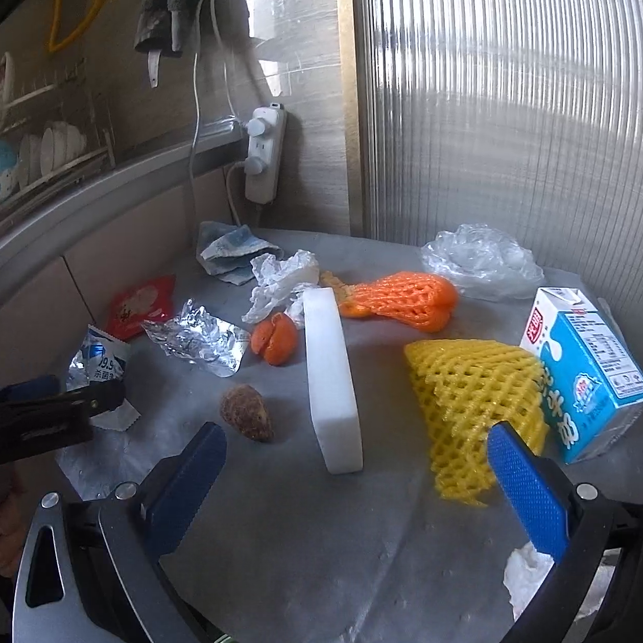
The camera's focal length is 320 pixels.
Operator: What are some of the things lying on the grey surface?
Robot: There is a blue and white carton, yellow and orange foam netting, a white block, crumpled foil, a clear plastic bag, crumpled tissue and a red packet, among other things.
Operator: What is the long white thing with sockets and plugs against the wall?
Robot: It is a power strip.
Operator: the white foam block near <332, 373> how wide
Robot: 2.0 cm
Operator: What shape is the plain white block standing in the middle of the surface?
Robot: It is a long, flat rectangular block.
